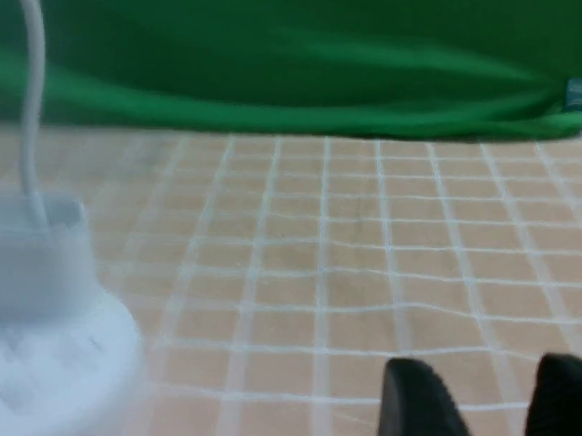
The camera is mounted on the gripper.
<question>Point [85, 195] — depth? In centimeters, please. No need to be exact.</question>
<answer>56</answer>
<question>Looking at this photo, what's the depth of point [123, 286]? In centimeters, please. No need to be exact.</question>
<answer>44</answer>
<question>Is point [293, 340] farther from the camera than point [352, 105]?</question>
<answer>no</answer>
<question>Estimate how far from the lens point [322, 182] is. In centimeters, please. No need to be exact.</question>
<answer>58</answer>
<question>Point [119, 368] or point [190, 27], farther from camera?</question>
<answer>point [190, 27]</answer>
